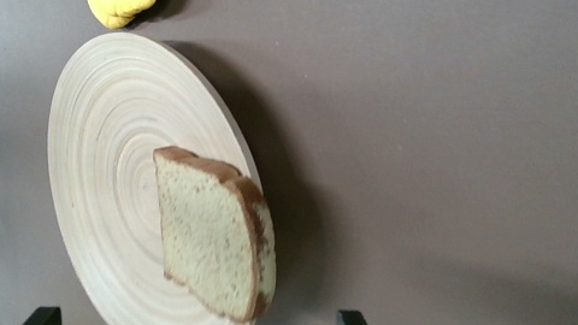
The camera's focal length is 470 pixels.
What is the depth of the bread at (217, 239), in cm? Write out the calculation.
Actual size ≈ 11.1 cm
Opposite edges: (210, 158), (224, 315)
Apparent size = √((224 − 210)² + (315 − 158)²) = 158 px
Distance from the camera = focal length × actual size / apparent size = 470 × 11.1 / 158 = 33.0 cm
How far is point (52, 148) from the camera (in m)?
0.497
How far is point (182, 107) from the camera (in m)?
0.368
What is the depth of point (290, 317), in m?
0.367
